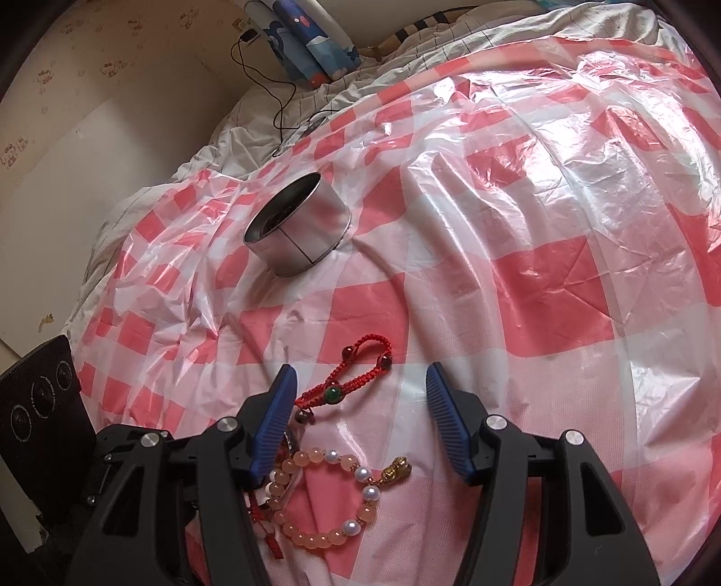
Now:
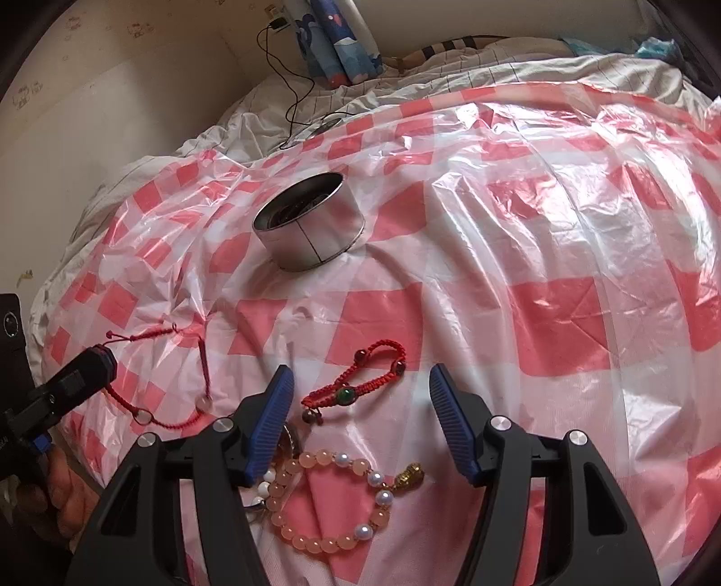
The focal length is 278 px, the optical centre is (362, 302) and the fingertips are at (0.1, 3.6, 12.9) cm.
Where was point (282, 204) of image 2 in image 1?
[272, 212]
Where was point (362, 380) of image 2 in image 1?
[351, 377]
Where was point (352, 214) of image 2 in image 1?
[335, 211]
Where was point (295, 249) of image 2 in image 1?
[285, 255]
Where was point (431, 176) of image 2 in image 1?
[408, 159]
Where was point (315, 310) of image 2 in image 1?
[305, 312]
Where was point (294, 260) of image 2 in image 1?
[286, 265]
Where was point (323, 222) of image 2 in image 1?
[307, 223]
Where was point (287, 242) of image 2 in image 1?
[276, 249]
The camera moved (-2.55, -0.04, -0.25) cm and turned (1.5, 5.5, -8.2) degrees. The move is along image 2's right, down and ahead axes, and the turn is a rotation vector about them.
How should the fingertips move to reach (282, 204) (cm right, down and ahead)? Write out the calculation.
In image 1: (272, 212)
Lens distortion: small
Without the rotation = (272, 212) rotated by (-1.5, -5.5, 8.2) degrees = (256, 203)
Shift in x = 256 - 282 = -26 px
Pixels from centre = 256 - 362 = -106 px
Depth = (focal length * move right - pixels from centre * move ahead) / shift = (278 * (-2.55) - (-106) * (-0.25)) / (-26) = (-708.9 - 26.5) / (-26) = -735.4 / (-26) = 28.3 cm
Right of the camera ~ -8.8 cm
Down from the camera ~ -10.7 cm
Offset = (right, down, depth) - fingertips = (-8.8, -10.7, 28.3) - (0.1, 3.6, 12.9) = (-8.9, -14.3, 15.4) cm
Is that point where the fingertips would close? no
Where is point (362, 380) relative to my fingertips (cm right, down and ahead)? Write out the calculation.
In image 1: (351, 377)
Lens distortion: small
Without the rotation = (351, 377) rotated by (-1.5, -5.5, 8.2) degrees = (313, 381)
Shift in x = 313 - 362 = -49 px
Pixels from centre = 313 - 362 = -49 px
Depth = (focal length * move right - pixels from centre * move ahead) / shift = (278 * (-2.55) - (-49) * (-0.25)) / (-49) = (-708.9 - 12.25) / (-49) = -721.15 / (-49) = 14.7 cm
Right of the camera ~ 0.0 cm
Down from the camera ~ 4.3 cm
Offset = (right, down, depth) - fingertips = (0.0, 4.3, 14.7) - (0.1, 3.6, 12.9) = (-0.1, 0.7, 1.8) cm
Is that point where the fingertips would close? no
